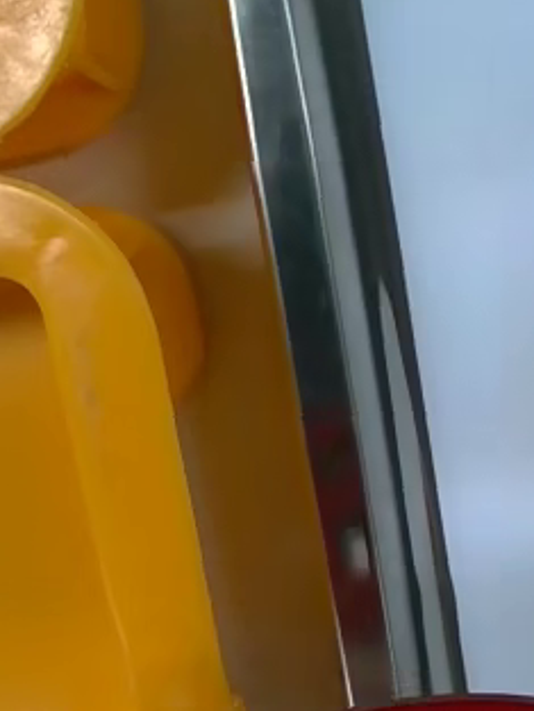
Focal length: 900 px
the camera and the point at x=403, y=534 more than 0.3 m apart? No.
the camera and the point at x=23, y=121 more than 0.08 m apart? Yes.
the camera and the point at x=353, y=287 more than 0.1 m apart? Yes.
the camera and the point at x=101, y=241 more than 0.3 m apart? No.
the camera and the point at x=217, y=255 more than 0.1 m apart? Yes.
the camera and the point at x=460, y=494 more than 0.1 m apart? Yes.
